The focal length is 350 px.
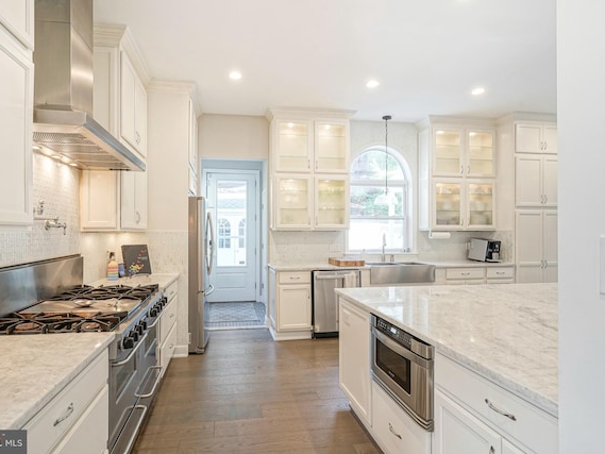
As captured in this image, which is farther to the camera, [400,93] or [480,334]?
[400,93]

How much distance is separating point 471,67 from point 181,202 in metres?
3.23

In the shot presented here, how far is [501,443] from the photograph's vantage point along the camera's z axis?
1131mm

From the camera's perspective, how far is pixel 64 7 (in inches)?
73.0

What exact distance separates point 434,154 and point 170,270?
12.5 ft

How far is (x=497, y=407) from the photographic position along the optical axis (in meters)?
1.15

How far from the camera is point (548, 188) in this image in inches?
193

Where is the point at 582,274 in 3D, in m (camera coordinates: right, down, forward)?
(0.59, 0.10, 0.76)

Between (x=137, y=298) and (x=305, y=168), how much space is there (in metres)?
2.94

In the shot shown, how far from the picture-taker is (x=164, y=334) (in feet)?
9.79

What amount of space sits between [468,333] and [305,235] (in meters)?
3.46

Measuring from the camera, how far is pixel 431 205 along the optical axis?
16.4ft

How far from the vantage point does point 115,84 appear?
268 cm

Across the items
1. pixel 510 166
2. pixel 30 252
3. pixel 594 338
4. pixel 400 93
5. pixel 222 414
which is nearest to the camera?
pixel 594 338

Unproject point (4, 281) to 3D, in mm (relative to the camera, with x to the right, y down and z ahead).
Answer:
(-1554, 283, 1789)

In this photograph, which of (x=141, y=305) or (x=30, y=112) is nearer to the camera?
(x=30, y=112)

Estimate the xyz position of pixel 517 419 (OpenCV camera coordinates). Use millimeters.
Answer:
(650, 583, 1079)

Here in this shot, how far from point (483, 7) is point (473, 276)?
10.9ft

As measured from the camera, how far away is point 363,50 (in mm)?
3085

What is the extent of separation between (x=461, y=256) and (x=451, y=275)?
80 centimetres

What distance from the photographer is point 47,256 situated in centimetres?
228

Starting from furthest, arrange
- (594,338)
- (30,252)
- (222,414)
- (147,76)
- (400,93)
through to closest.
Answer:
1. (400,93)
2. (147,76)
3. (222,414)
4. (30,252)
5. (594,338)

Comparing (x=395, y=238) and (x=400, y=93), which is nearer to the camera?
(x=400, y=93)
